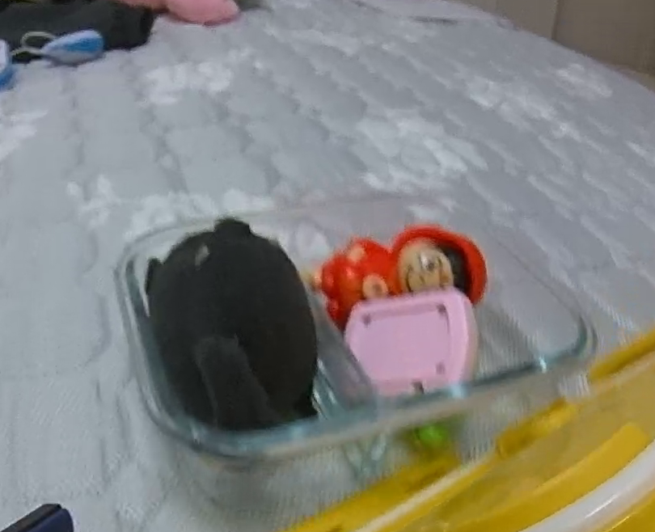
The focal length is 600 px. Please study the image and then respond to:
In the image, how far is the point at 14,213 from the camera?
0.39m

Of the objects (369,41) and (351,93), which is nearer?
(351,93)

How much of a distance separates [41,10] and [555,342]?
79.5 cm

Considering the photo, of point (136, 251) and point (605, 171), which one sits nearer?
point (136, 251)

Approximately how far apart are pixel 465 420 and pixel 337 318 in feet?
0.25

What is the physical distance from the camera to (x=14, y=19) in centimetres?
71.9

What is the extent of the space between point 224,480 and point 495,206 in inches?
12.42

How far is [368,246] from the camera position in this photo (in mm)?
297

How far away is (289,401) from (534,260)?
24.2cm

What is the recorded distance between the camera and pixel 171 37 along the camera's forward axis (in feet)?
2.74

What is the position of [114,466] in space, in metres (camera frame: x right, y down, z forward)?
(-0.086, 0.080, 0.225)

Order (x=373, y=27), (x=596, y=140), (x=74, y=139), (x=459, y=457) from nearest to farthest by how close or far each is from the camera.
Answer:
(x=459, y=457) < (x=74, y=139) < (x=596, y=140) < (x=373, y=27)

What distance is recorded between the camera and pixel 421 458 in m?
0.23

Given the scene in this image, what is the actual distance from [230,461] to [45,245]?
240mm

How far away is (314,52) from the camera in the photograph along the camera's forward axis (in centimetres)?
79.0

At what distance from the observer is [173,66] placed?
69.4cm

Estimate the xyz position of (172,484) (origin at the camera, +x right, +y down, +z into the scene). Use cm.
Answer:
(-6.1, 8.6, 22.3)

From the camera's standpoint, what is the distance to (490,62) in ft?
2.83

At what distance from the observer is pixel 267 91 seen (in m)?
0.63

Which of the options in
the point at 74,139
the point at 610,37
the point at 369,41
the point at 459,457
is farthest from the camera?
the point at 610,37

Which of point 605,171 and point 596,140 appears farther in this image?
point 596,140

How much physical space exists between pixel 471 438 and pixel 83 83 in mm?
586

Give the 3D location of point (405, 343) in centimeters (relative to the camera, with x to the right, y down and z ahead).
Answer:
(3.2, 3.1, 24.7)
